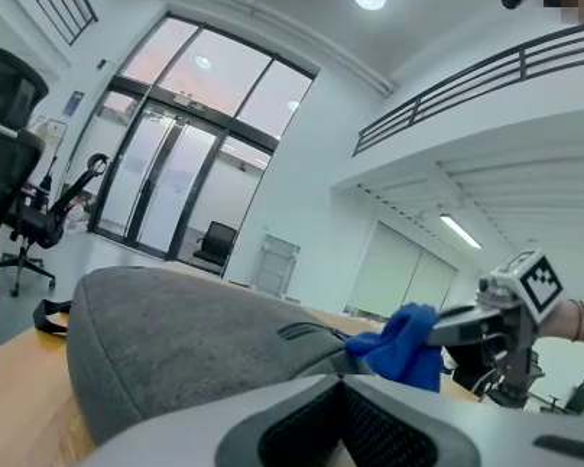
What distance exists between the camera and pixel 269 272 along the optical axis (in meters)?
3.783

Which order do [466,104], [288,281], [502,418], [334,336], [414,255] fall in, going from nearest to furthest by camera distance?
1. [502,418]
2. [334,336]
3. [466,104]
4. [288,281]
5. [414,255]

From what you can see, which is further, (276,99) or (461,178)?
(276,99)

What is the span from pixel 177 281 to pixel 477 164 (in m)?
2.876

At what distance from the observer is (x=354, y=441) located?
73 millimetres

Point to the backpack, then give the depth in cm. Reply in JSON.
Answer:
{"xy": [161, 343], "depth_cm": 12.6}

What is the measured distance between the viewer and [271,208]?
3887 millimetres

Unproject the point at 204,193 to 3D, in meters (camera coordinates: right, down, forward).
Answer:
(-1.560, -0.733, 3.922)

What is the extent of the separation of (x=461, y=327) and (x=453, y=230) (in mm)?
4788

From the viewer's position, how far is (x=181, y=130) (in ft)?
12.489

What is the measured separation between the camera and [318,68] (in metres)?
4.044

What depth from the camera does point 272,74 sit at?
4.087 meters

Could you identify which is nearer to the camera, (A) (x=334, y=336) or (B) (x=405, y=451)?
(B) (x=405, y=451)

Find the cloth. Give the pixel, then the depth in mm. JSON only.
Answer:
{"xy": [404, 346], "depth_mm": 203}

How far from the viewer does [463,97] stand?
1.922 metres

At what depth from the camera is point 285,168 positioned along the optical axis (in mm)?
3941

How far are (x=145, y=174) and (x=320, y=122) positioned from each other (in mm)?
3285

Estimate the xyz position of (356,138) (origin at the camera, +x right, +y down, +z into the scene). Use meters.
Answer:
(1.228, -1.963, 4.180)

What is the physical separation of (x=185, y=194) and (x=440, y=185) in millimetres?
4000
